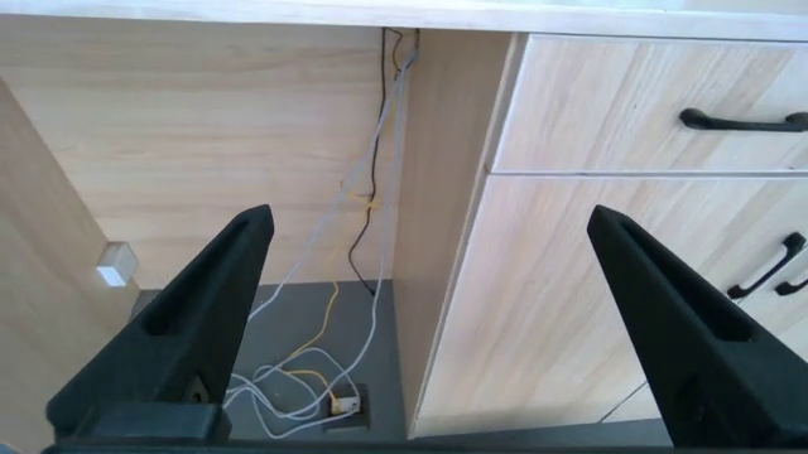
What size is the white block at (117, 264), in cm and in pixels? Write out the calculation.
Actual span ≈ 10.4 cm
Endpoints: (108, 283), (127, 245)
Apparent span = √((127 − 108)² + (283 − 245)²) = 42 px
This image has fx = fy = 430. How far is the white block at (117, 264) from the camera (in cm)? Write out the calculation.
Distance from the camera = focal length × actual span ÷ apparent span = 430 × 10.4 ÷ 42 = 106.5 cm
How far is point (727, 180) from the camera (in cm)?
41.2
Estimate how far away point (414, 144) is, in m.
0.788
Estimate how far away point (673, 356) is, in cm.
9.2
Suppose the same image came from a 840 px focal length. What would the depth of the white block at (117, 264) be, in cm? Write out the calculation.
Distance from the camera = focal length × actual span ÷ apparent span = 840 × 10.4 ÷ 42 = 208.0 cm
